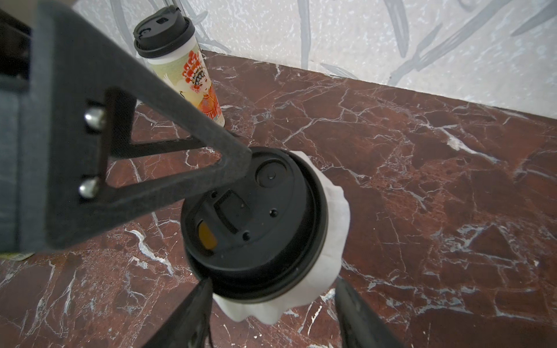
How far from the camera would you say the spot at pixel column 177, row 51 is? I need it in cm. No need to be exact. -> 28 centimetres
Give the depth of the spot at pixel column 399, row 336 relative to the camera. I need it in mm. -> 210 millimetres
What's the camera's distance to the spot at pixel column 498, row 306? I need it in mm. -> 209 millimetres
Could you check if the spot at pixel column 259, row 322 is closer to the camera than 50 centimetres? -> yes
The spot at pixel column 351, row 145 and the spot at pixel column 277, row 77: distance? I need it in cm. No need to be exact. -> 25 centimetres
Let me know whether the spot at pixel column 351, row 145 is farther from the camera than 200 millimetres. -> yes
